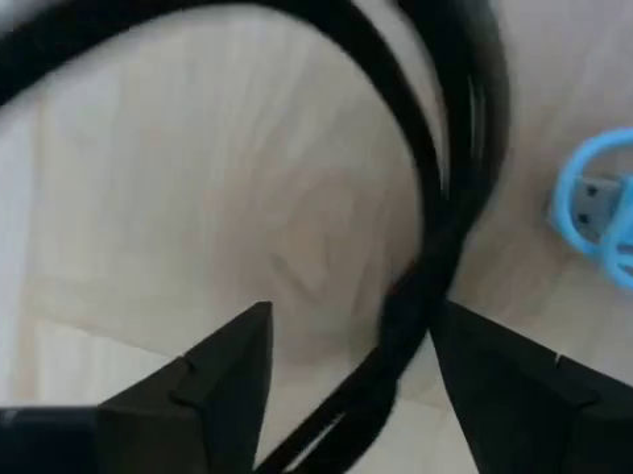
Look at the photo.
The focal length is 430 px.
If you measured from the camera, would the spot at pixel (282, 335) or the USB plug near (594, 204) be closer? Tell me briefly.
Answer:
Looks like the USB plug near (594, 204).
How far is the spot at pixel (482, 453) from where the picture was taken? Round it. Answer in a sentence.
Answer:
It's about 8 cm away.
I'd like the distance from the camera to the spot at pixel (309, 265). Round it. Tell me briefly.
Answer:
Somewhere near 12 cm.
